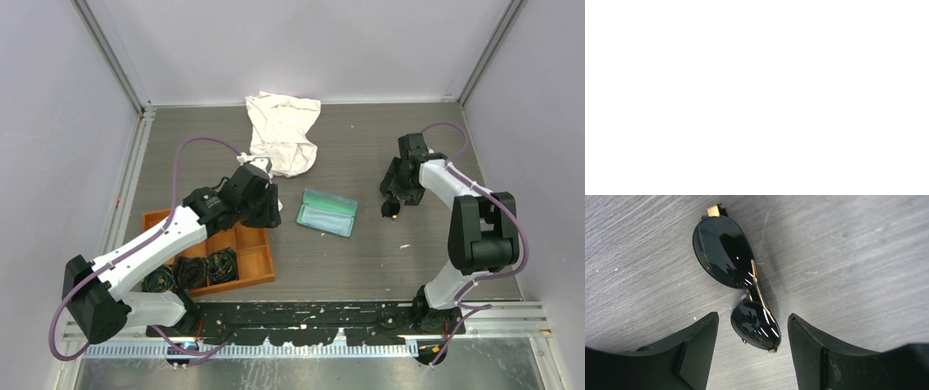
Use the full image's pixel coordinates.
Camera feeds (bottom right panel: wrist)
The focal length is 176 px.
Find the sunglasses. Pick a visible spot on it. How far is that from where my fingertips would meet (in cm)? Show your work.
Where the fingertips would meet: pixel (751, 316), depth ≈ 14.9 cm
Sunglasses: pixel (736, 274), depth ≈ 14.2 cm
Ahead = object depth − fingertip depth = 14.2 − 14.9 = -0.7 cm
Right of the fingertips ≈ -1.2 cm
Down from the fingertips ≈ -3.4 cm
Total distance = √(ahead² + right² + down²) = √((-0.7)² + (-1.2)² + (-3.4)²) = 3.7 cm
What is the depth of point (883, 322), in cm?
17.6
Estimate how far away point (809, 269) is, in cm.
15.7
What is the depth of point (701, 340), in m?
0.104
